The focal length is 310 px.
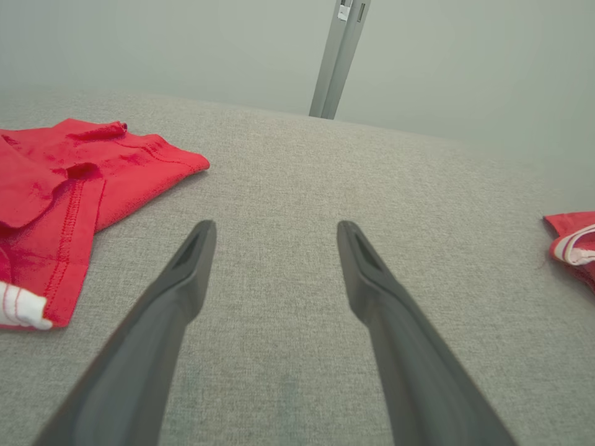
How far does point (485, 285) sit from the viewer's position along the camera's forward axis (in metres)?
0.238

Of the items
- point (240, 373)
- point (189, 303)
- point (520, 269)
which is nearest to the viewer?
point (189, 303)

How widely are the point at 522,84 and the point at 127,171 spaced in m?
0.955

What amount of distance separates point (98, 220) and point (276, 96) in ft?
2.039

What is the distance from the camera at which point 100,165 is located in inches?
8.97

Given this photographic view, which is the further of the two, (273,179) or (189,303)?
(273,179)

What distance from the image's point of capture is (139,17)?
0.568 meters

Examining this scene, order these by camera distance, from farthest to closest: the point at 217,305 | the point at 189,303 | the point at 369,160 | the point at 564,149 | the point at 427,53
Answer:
the point at 564,149 > the point at 427,53 > the point at 369,160 > the point at 217,305 > the point at 189,303

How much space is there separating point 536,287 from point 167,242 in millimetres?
282

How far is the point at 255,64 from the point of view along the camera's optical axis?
2.178ft

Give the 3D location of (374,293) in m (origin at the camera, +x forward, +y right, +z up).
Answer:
(0.080, 0.020, -0.018)

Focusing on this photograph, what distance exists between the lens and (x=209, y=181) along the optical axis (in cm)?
25.2

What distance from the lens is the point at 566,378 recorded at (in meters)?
0.201

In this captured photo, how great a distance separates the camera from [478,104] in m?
0.811

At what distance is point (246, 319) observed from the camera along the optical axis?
17.5 cm

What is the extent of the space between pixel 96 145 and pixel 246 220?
15.2 cm

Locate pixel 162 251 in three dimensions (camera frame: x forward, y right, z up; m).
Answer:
(0.192, -0.089, -0.019)

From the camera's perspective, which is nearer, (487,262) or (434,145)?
(487,262)

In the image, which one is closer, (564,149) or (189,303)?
(189,303)

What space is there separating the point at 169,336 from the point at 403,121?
866 millimetres

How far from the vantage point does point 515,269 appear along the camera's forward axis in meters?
0.259

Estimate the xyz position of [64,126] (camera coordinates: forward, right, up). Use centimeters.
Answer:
(25.4, -21.7, 9.0)

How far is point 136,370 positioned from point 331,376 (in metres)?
0.131
